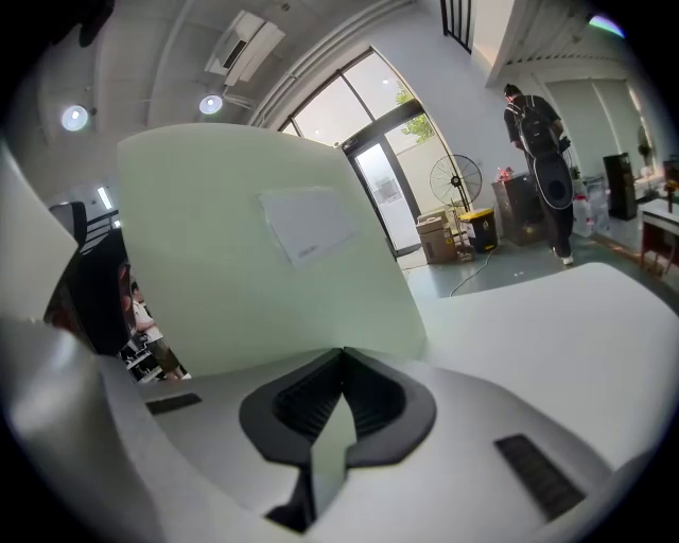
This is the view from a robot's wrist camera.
<question>Roughly how far is the spot at pixel [318, 129] from the spot at pixel [383, 184] in the actual scene? Roughly is fine.</question>
<answer>approx. 2.0 metres</answer>
<question>Of the spot at pixel [330, 132] and the spot at pixel [381, 135], which sits deeper in the scene?</question>
<answer>the spot at pixel [330, 132]</answer>
<question>What depth does the camera see the spot at pixel [414, 215] at? Roughly is fine.</question>
<answer>approx. 2.8 metres</answer>
<question>i need the depth for the spot at pixel [405, 182]
Roughly is fine.</question>
<answer>approx. 2.7 metres</answer>
